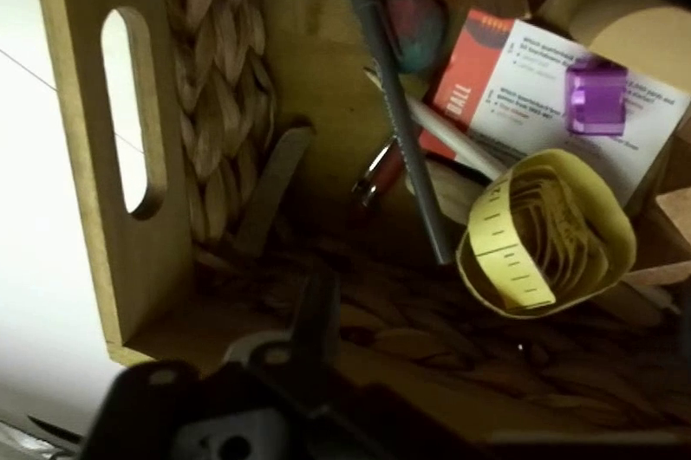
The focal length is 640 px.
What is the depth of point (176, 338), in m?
0.255
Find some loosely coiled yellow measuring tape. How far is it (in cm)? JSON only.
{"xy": [502, 245], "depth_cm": 22.9}
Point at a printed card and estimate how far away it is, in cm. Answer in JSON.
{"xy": [521, 86], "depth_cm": 25.3}
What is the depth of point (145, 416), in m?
0.097
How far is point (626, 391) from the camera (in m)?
0.241
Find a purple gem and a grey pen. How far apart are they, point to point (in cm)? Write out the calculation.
Purple gem: at (596, 99), depth ≈ 23.2 cm
Grey pen: at (396, 103), depth ≈ 25.3 cm
Gap across the image ≈ 7.3 cm
Depth gap = 25.3 - 23.2 = 2.1 cm
Straight-line distance = sqrt(gap across the image^2 + depth gap^2) = sqrt(7.3^2 + 2.1^2) = 7.6 cm
